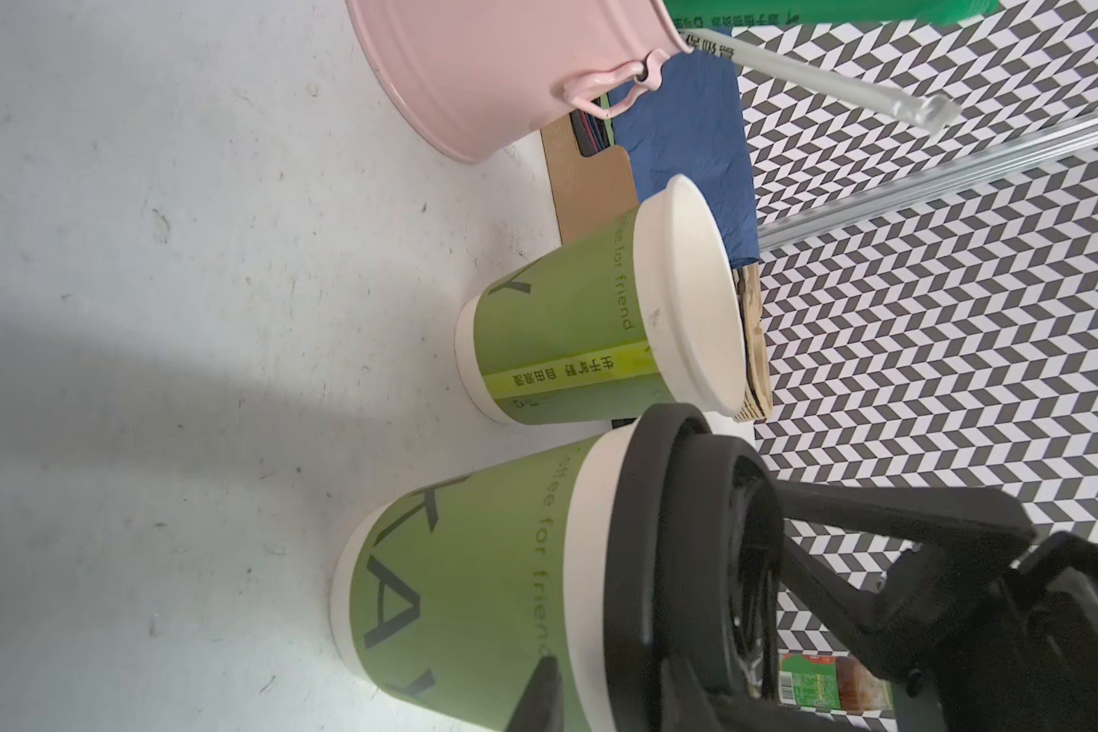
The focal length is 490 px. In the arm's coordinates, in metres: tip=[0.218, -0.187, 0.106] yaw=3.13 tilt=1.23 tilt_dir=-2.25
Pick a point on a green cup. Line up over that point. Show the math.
Green cup: pixel (474, 588)
Where the gripper would land: (289, 645)
Error right in the image ≈ 0.009 m
Error up in the image ≈ 0.014 m
Image right, in the arm's axes = (cos(yaw), sin(yaw)) = (cos(3.13), sin(3.13)) = (-1.000, 0.012)
Image up, in the arm's axes = (-sin(yaw), cos(yaw)) = (-0.012, -1.000)
Move = error right * image right + error up * image up = 0.009 * (-1.000, 0.012) + 0.014 * (-0.012, -1.000) = (-0.009, -0.014) m
Target = tip + move = (0.218, -0.187) + (-0.009, -0.014) = (0.209, -0.201) m
Length of the move = sqrt((-0.009)^2 + (-0.014)^2) = 0.017 m
Lined up already (within 0.02 m)? 0.017 < 0.02, so yes
